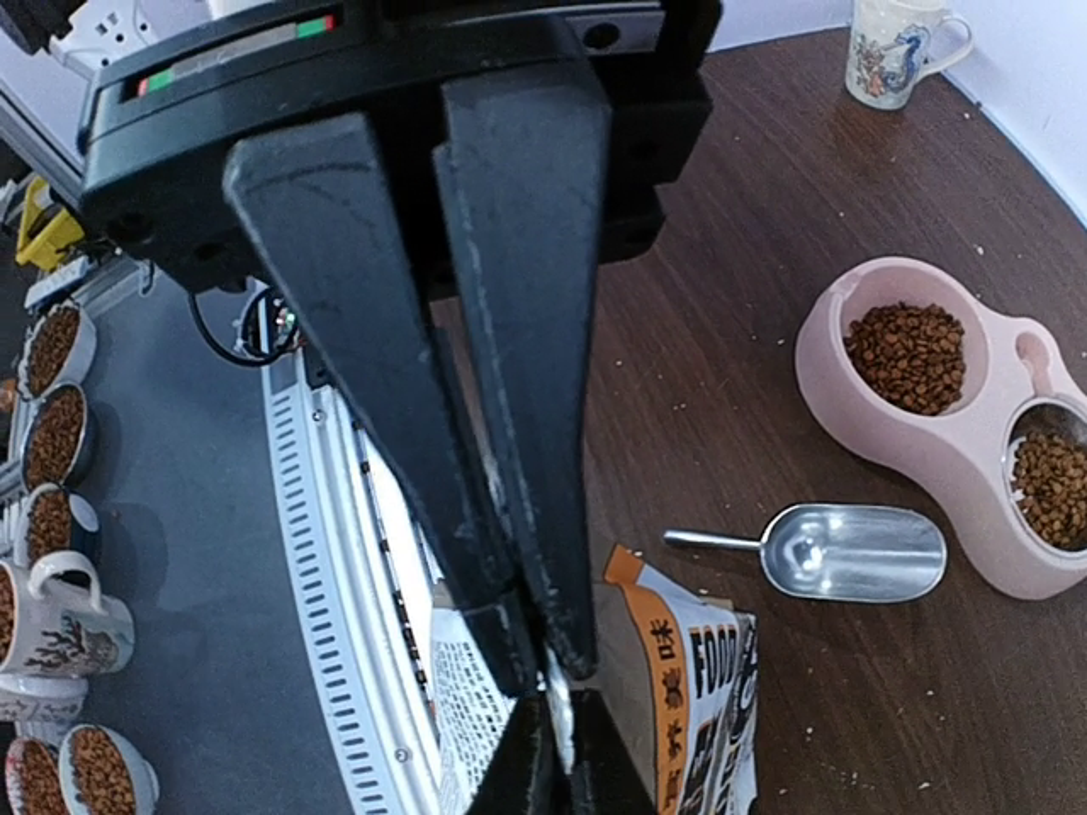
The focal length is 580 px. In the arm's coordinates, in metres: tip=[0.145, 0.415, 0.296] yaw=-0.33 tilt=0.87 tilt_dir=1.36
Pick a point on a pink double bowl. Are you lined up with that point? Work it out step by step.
Pink double bowl: pixel (957, 454)
Going straight down, the gripper lands at: (621, 675)
Error right in the picture ≈ 0.232 m
Error up in the picture ≈ 0.112 m
Picture right, in the arm's axes = (cos(yaw), sin(yaw)) = (cos(-0.33), sin(-0.33)) = (0.946, -0.324)
Picture up, in the arm's axes = (-sin(yaw), cos(yaw)) = (0.324, 0.946)
Move = error right × picture right + error up × picture up = 0.232 × (0.946, -0.324) + 0.112 × (0.324, 0.946) = (0.256, 0.031) m
Target = tip + move = (0.145, 0.415) + (0.256, 0.031) = (0.401, 0.446) m
Length of the move = √(0.256² + 0.031²) = 0.258 m
Lined up (within 0.02 m)? 0.258 ≥ 0.02, so no
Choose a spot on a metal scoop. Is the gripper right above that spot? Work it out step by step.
Metal scoop: pixel (821, 550)
Going straight down, the gripper lands at: (621, 675)
Error right in the picture ≈ 0.128 m
Error up in the picture ≈ 0.066 m
Picture right, in the arm's axes = (cos(yaw), sin(yaw)) = (cos(-0.33), sin(-0.33)) = (0.946, -0.324)
Picture up, in the arm's axes = (-sin(yaw), cos(yaw)) = (0.324, 0.946)
Move = error right × picture right + error up × picture up = 0.128 × (0.946, -0.324) + 0.066 × (0.324, 0.946) = (0.142, 0.021) m
Target = tip + move = (0.145, 0.415) + (0.142, 0.021) = (0.287, 0.436) m
Length of the move = √(0.142² + 0.021²) = 0.144 m
Lined up (within 0.02 m)? 0.144 ≥ 0.02, so no
